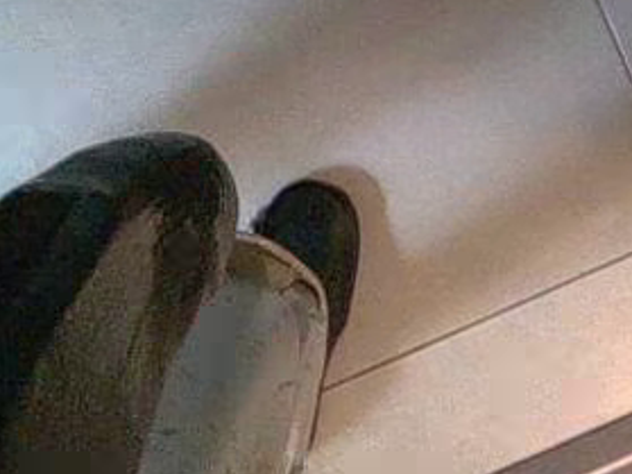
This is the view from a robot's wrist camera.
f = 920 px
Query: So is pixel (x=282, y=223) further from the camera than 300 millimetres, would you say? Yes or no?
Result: yes
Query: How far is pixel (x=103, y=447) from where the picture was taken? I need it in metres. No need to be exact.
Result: 0.08
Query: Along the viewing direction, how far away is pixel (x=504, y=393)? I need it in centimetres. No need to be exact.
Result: 67
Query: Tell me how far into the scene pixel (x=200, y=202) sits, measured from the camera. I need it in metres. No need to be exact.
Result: 0.10
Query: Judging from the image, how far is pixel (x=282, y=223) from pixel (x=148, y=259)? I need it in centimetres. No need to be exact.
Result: 55
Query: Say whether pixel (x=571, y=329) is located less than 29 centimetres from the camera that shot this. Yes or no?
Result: no
